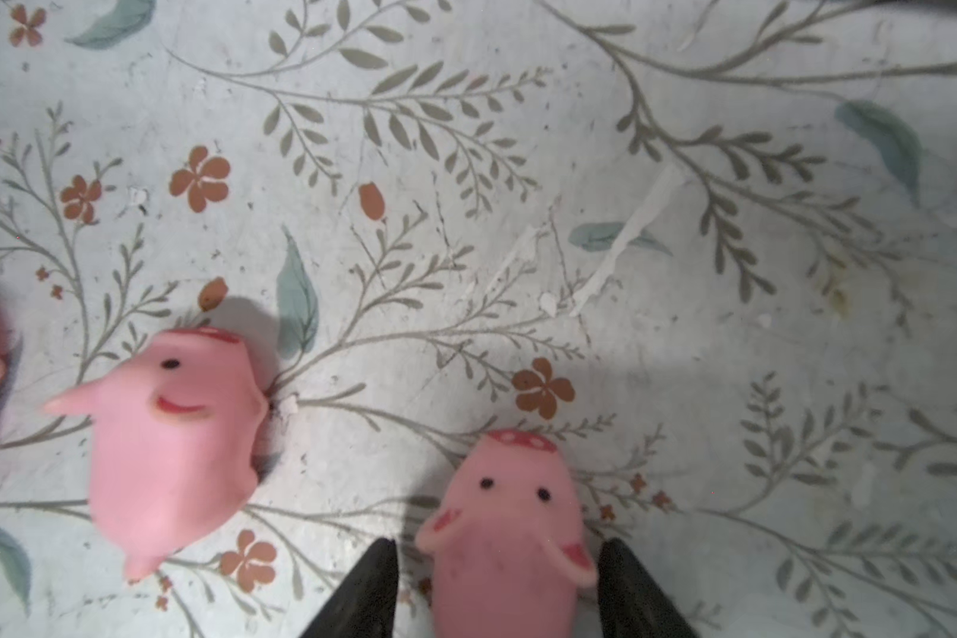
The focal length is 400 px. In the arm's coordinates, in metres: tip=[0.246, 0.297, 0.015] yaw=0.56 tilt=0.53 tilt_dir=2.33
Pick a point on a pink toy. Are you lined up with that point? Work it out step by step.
Pink toy: pixel (502, 538)
Where the gripper would land: (494, 560)
Gap right in the image ≈ 0.004 m
Gap up in the image ≈ 0.014 m
Image right, in the arm's axes = (cos(yaw), sin(yaw)) = (cos(0.56), sin(0.56)) = (0.847, 0.531)
Image up, in the arm's axes = (-sin(yaw), cos(yaw)) = (-0.531, 0.847)
Move = gap right × image right + gap up × image up = 0.004 × (0.847, 0.531) + 0.014 × (-0.531, 0.847) = (-0.004, 0.014) m
Target = tip + move = (0.246, 0.297) + (-0.004, 0.014) = (0.242, 0.311) m
Distance to move = √((-0.004)² + 0.014²) = 0.015 m
Lined up (within 0.02 m)? 0.015 < 0.02, so yes
